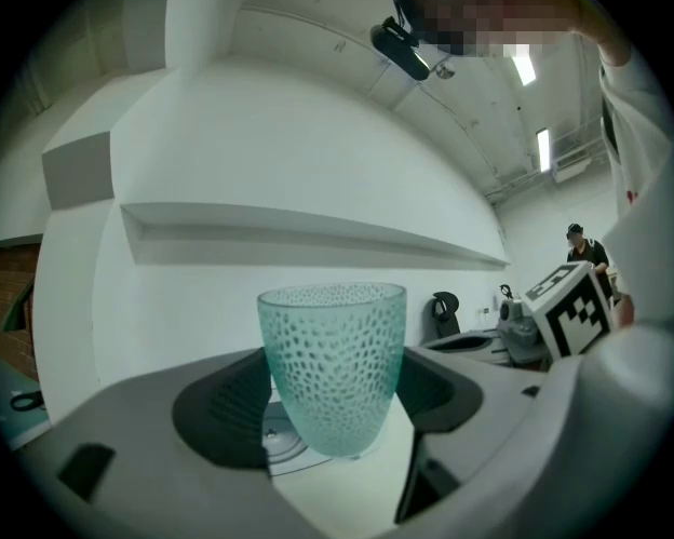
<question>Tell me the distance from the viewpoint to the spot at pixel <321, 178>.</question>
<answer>0.581 meters</answer>
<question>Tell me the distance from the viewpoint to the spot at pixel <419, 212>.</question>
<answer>0.862 meters</answer>
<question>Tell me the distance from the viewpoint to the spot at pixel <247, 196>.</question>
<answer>0.437 meters</answer>
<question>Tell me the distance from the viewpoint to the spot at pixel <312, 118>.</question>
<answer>0.656 meters</answer>
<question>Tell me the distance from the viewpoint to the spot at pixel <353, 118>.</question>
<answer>0.836 meters</answer>
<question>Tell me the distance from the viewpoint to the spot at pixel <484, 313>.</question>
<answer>1.466 meters</answer>
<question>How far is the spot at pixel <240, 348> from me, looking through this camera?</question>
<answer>0.464 meters</answer>
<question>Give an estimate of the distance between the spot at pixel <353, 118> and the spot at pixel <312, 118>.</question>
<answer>0.364 meters</answer>
